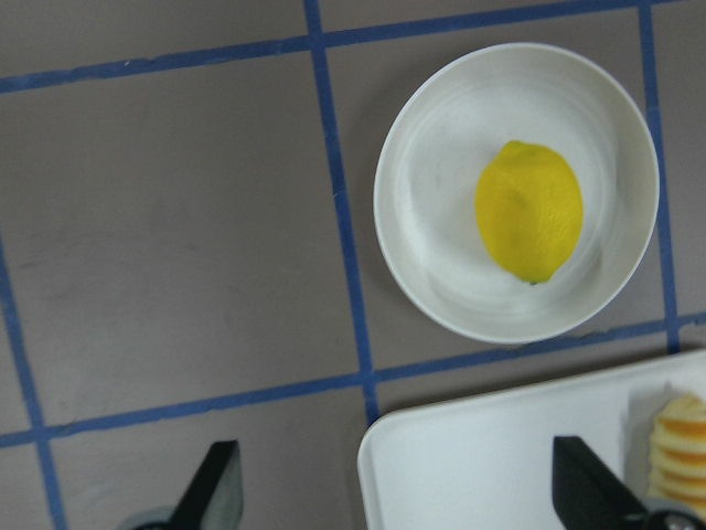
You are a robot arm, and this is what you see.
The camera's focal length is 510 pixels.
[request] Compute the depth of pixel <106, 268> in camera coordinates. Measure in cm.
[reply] 35.6
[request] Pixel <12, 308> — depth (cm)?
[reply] 35.5
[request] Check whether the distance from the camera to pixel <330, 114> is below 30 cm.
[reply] no
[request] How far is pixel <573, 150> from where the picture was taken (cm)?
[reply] 36.6
